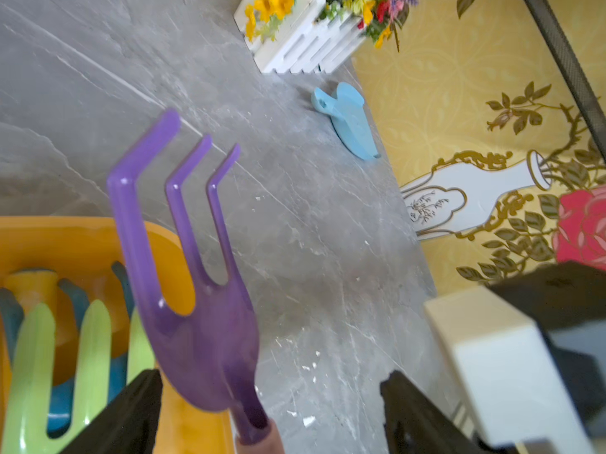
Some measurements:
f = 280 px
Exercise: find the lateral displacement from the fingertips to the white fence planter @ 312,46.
right 0.070 m
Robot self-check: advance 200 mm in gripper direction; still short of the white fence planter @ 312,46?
yes
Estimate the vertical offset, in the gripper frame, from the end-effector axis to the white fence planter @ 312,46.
up 0.125 m
